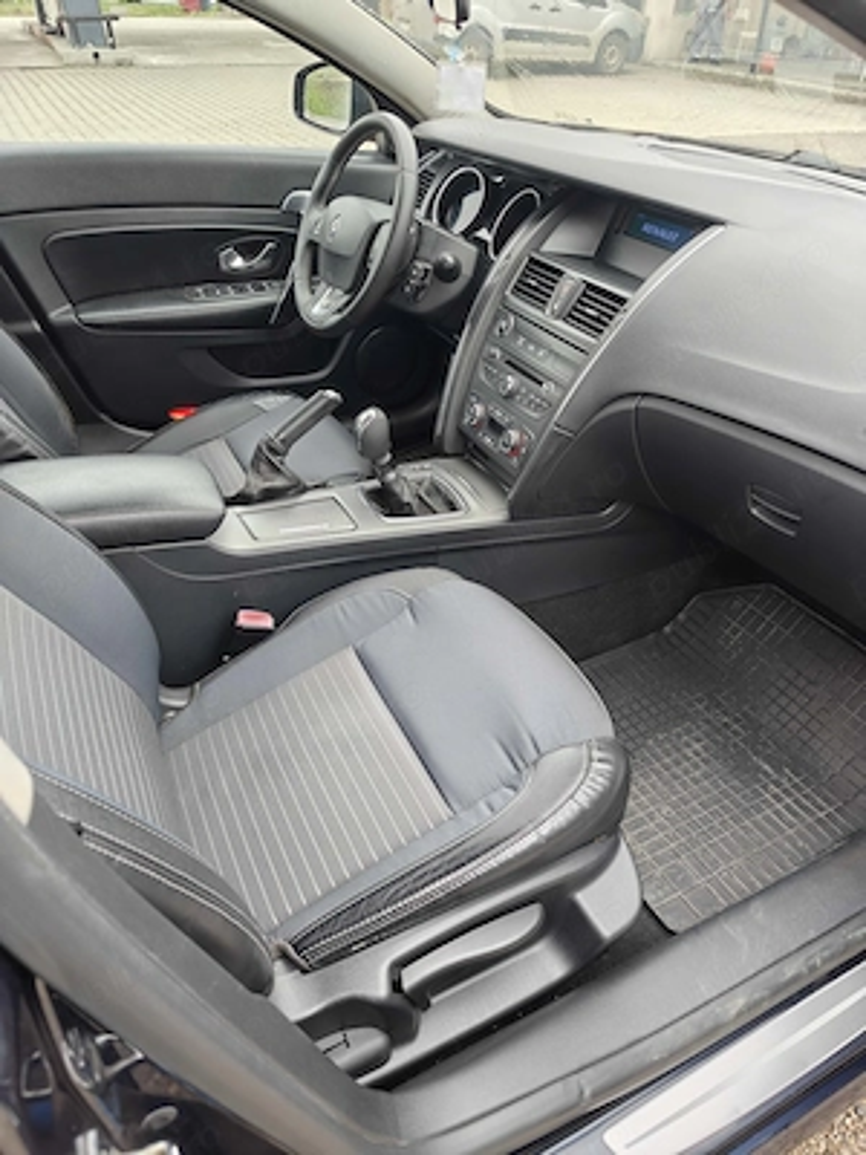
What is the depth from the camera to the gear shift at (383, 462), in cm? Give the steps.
Opposite edges: (366, 408), (401, 515)
Real span across the view ≈ 17.9 cm
Apparent span = sqrt((401 - 366)^2 + (515 - 408)^2) = 113 px
Focal length ≈ 770 px
Depth = focal length * real span / apparent span = 770 * 17.9 / 113 = 122.0 cm
